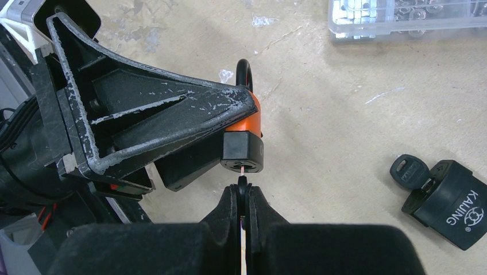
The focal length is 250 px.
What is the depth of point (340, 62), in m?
0.244
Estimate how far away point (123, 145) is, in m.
0.127
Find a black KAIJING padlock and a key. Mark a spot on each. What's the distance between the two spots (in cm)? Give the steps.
Black KAIJING padlock: at (445, 203), depth ≈ 19.0 cm
Key: at (410, 170), depth ≈ 20.6 cm
Offset in the image plane ≈ 2.9 cm
Depth offset = 20.6 - 19.0 = 1.6 cm
Distance = √(offset in the image plane² + depth offset²) = √(2.9² + 1.6²) = 3.3 cm
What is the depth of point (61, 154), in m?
0.116
